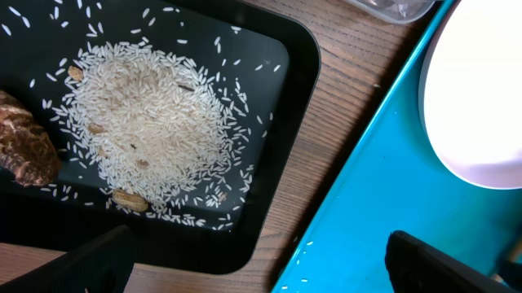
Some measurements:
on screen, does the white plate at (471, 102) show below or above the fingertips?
above

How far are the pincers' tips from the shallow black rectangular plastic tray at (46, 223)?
19.5 cm

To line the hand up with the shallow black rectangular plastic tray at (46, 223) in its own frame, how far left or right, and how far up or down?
16.3 cm to the left; 6.7 cm down

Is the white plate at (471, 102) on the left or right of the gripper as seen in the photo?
right

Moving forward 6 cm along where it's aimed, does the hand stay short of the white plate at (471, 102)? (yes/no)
yes

